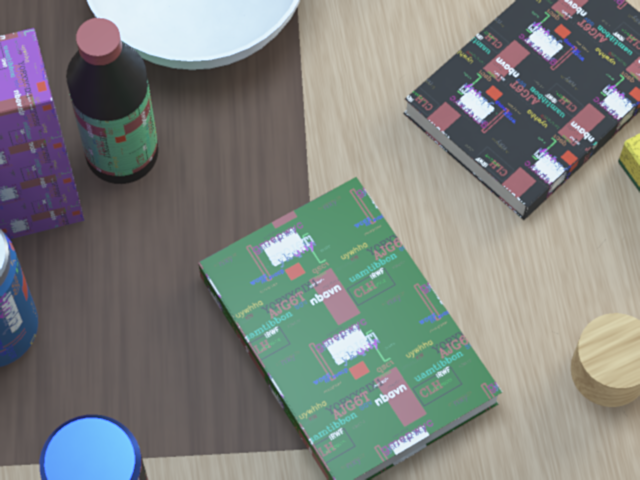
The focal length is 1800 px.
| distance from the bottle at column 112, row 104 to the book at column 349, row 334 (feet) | 0.8 |
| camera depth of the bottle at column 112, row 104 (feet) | 4.2 |
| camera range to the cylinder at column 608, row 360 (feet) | 4.2 |
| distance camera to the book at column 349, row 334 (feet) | 4.3 |
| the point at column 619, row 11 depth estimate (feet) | 4.6 |
